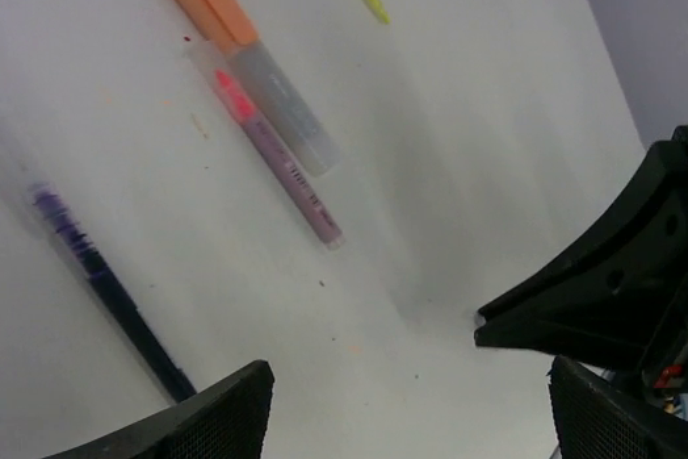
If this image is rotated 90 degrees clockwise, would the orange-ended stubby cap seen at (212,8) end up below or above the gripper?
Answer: Above
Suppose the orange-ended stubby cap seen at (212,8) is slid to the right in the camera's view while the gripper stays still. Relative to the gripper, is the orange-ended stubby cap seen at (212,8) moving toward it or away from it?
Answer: Toward it
